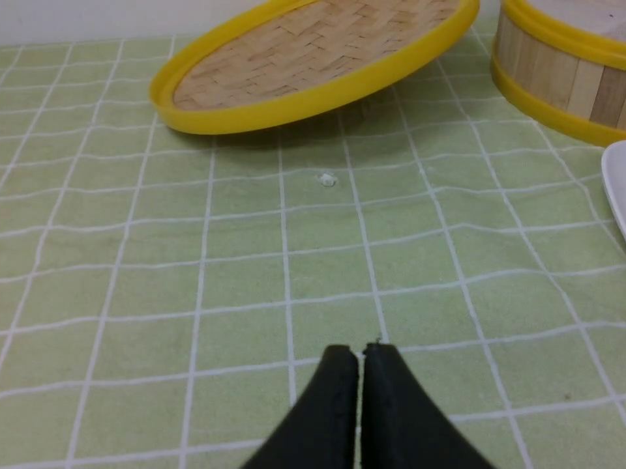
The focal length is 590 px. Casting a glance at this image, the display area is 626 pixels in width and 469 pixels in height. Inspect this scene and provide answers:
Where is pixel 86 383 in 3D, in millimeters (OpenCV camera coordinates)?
(-105, 70, 282)

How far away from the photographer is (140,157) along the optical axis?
0.428 metres

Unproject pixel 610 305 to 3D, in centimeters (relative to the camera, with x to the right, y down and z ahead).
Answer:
(15.2, 3.7, 29.4)

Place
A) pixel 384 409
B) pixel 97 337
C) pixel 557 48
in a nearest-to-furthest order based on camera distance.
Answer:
1. pixel 384 409
2. pixel 97 337
3. pixel 557 48

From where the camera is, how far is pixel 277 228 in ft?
1.181

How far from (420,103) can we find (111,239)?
251mm

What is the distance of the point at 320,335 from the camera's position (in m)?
0.295

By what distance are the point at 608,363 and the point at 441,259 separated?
0.328ft

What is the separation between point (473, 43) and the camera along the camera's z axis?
53.3 cm

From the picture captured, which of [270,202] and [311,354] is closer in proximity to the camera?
[311,354]

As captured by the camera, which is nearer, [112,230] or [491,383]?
[491,383]

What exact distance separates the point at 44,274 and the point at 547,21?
1.166ft

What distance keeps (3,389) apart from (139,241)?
4.27 inches

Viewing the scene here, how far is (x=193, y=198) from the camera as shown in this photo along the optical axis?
0.387 metres

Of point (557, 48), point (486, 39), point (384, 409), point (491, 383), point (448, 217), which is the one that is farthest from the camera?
point (486, 39)

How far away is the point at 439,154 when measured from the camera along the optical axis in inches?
15.97

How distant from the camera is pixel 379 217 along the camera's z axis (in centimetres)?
36.0

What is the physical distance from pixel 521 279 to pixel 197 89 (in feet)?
0.982

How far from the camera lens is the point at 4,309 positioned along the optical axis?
32.2 centimetres

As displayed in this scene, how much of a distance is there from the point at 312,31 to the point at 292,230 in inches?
9.57

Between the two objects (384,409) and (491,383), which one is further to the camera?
(491,383)

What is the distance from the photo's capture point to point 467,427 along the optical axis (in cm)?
24.9

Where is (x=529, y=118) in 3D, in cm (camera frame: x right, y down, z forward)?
(16.1, -8.7, 43.4)
